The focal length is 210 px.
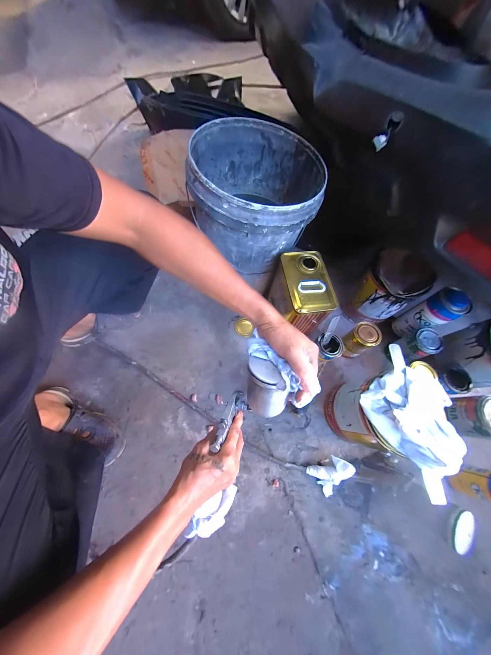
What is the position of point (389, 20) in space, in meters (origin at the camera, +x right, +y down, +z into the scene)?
(0.287, -0.610, 0.416)

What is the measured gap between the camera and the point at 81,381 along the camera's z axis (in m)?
0.639

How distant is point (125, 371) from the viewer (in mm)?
643

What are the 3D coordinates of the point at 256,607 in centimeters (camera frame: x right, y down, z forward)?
(2.4, 61.7, 46.2)

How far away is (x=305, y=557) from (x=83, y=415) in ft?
2.105

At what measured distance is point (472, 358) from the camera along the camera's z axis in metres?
0.526

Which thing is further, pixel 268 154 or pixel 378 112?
pixel 268 154

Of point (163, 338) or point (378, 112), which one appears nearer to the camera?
point (378, 112)

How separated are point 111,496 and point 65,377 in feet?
1.205

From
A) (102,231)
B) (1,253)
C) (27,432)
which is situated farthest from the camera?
(27,432)

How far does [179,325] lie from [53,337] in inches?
12.56

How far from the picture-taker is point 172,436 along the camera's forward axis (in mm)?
585

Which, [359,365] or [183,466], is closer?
[183,466]

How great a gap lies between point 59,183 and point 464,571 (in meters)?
1.035

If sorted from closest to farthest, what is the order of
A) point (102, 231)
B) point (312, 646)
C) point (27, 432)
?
1. point (102, 231)
2. point (27, 432)
3. point (312, 646)

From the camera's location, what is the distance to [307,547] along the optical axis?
0.496 m

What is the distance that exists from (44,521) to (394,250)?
89.8cm

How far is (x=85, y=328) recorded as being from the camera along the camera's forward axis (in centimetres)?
61.3

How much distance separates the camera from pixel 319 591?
467mm

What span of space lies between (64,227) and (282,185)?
57.0 cm

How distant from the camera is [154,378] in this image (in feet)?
2.068

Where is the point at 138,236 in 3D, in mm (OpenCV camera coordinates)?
(-149, -126, 291)

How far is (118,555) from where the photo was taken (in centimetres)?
25.0
